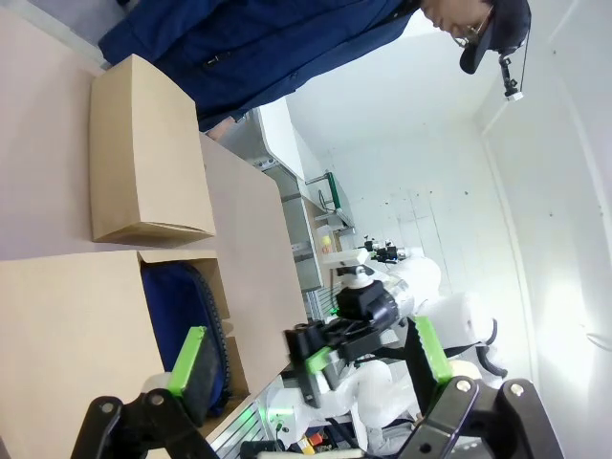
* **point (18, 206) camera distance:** 270 mm
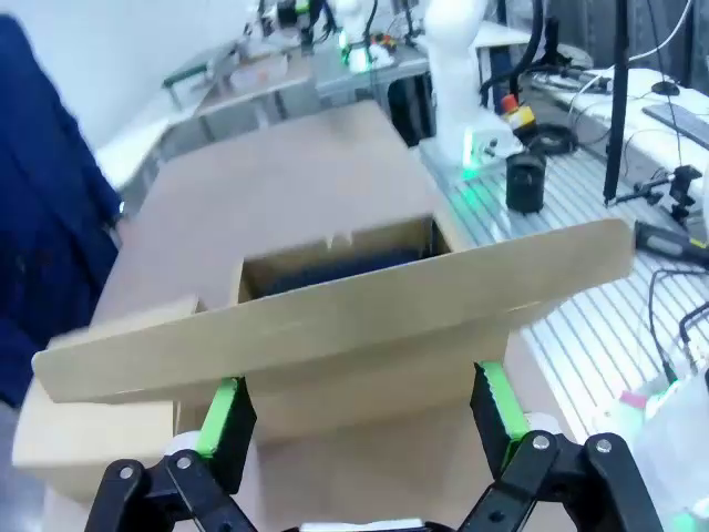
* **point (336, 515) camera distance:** 295 mm
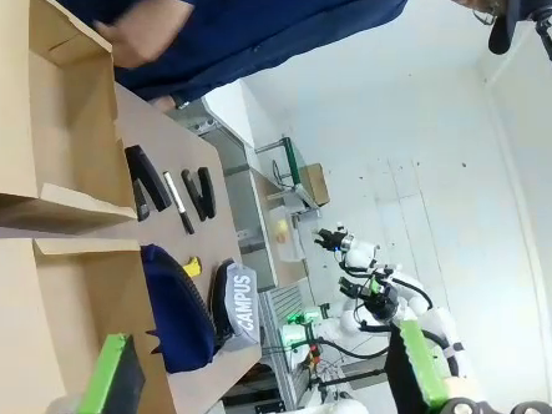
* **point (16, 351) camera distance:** 281 mm
